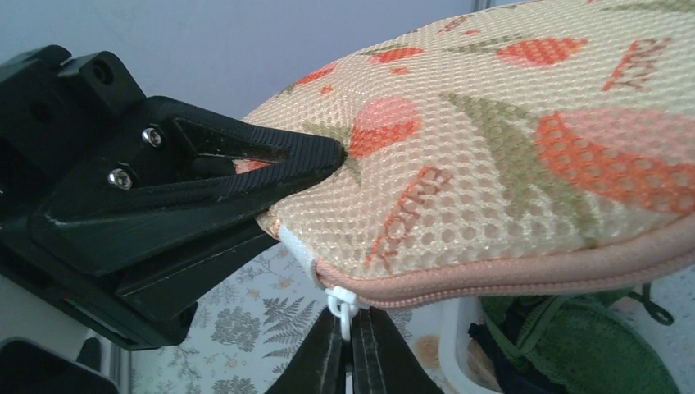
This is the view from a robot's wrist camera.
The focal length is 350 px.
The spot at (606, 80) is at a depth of 7.2 centimeters.
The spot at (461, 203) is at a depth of 6.6 centimeters.
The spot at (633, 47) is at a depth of 7.6 centimeters.
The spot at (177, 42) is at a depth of 47.6 centimeters.
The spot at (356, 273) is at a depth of 6.9 centimeters.
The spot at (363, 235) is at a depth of 7.4 centimeters.
